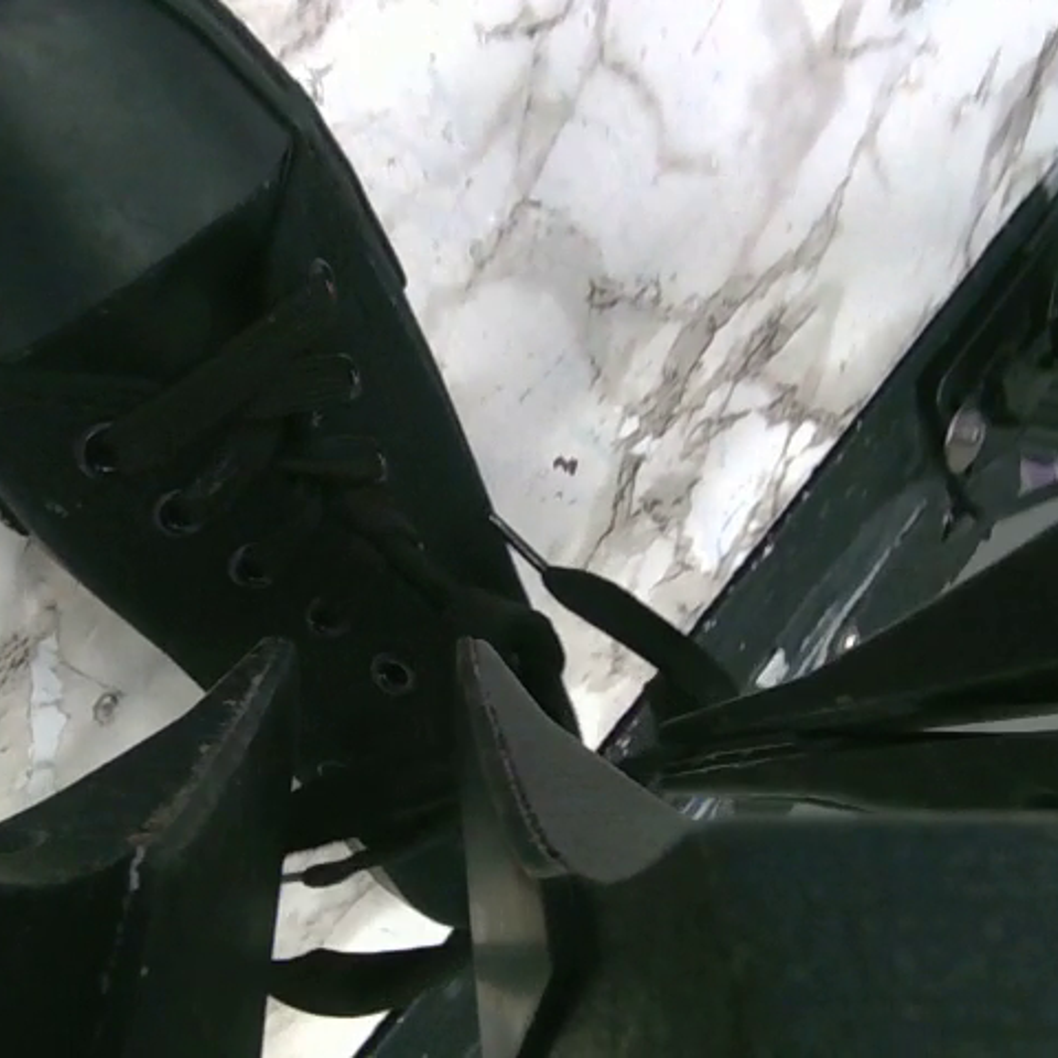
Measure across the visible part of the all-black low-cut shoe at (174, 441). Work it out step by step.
Physical span: about 8.2 cm
Edges: (14, 525), (413, 317)
Apparent span = sqrt((413 - 14)^2 + (525 - 317)^2) = 450 px
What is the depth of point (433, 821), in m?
0.19
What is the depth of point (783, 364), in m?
0.32
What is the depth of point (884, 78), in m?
0.31
